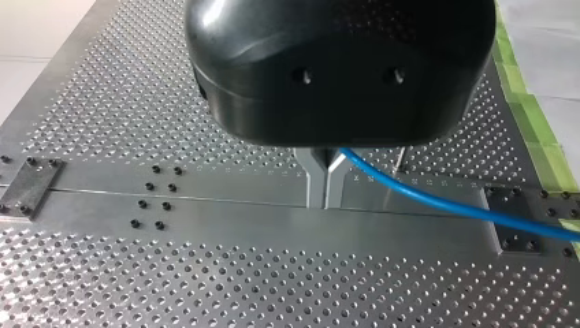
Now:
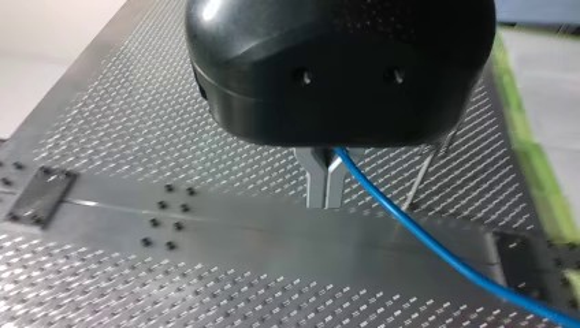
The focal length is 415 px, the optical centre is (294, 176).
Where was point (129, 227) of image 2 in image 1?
[118, 210]
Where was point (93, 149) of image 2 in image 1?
[80, 137]
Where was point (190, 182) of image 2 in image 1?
[178, 162]
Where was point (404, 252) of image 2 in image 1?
[395, 214]
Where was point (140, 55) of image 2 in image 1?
[122, 39]
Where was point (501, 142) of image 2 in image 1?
[491, 98]
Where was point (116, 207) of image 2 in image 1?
[105, 191]
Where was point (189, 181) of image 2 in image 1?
[176, 160]
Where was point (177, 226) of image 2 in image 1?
[166, 206]
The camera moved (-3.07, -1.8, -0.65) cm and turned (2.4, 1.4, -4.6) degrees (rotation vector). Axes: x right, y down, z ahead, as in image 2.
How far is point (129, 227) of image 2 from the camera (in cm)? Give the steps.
Same point in image 1: (118, 210)
Lens distortion: small
Without the rotation = (118, 210) rotated by (-2.4, -1.4, 4.6) degrees = (102, 213)
Shift in x = 102 - 129 = -27 px
Pixels from centre = 102 - 294 = -192 px
Depth = (focal length * move right - pixels from centre * move ahead) / shift = (415 * (-3.07) - (-192) * (-0.65)) / (-27) = (-1274.05 - 124.8) / (-27) = -1398.85 / (-27) = 51.8 cm
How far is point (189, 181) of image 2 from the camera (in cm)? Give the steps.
Same point in image 1: (176, 160)
Lens distortion: small
Without the rotation = (176, 160) rotated by (-2.4, -1.4, 4.6) degrees = (166, 167)
Shift in x = 166 - 189 = -23 px
Pixels from centre = 166 - 294 = -128 px
Depth = (focal length * move right - pixels from centre * move ahead) / shift = (415 * (-3.07) - (-128) * (-0.65)) / (-23) = (-1274.05 - 83.2) / (-23) = -1357.25 / (-23) = 59.0 cm
